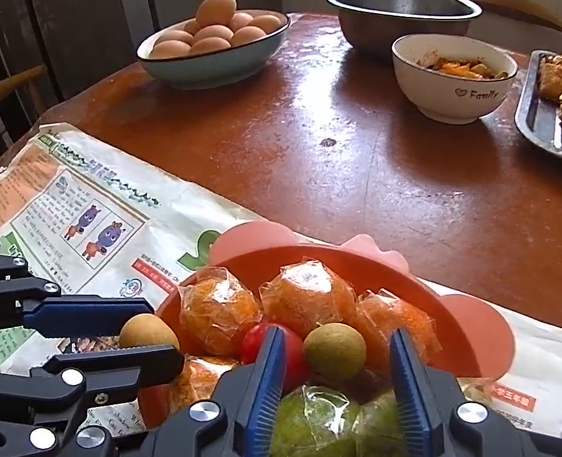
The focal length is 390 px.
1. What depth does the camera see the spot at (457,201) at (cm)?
24.6 centimeters.
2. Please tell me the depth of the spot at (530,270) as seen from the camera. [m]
0.198 meters.
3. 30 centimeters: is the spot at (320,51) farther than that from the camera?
Yes.
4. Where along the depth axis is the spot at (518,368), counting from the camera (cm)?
15.6 centimeters.
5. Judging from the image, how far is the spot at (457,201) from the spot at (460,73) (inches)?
5.7 inches.
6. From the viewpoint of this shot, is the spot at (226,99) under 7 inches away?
No.
